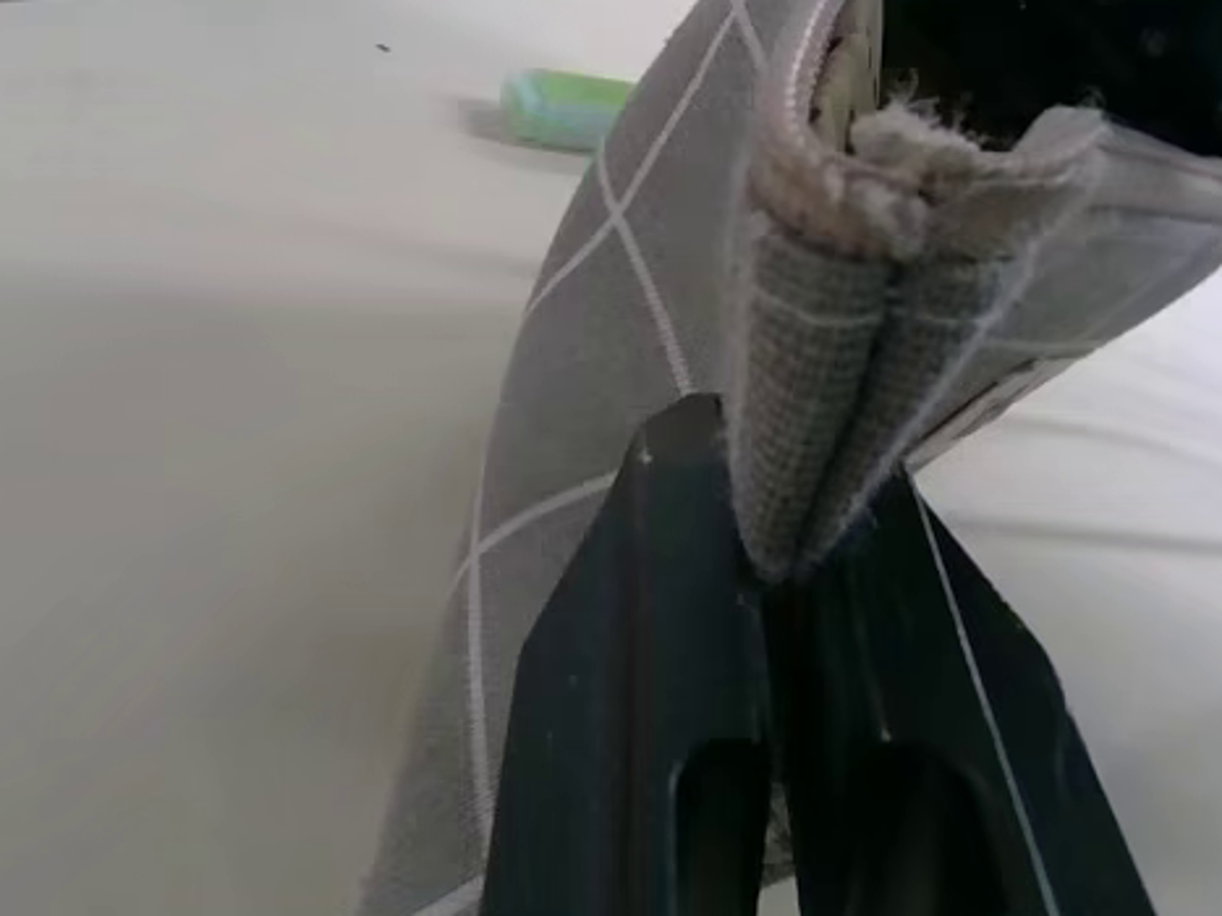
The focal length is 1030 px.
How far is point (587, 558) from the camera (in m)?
0.067
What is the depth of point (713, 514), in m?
0.068
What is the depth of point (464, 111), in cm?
29.3
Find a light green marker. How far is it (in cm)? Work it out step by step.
Position in the image: (571, 108)
Endpoints: (558, 151), (570, 70)
Size in pixels = √((570 − 558)² + (151 − 70)²) = 82 px
Real size ≈ 2.4 cm
Distance = focal length × real size ÷ size in pixels = 1030 × 2.4 ÷ 82 = 30.1 cm
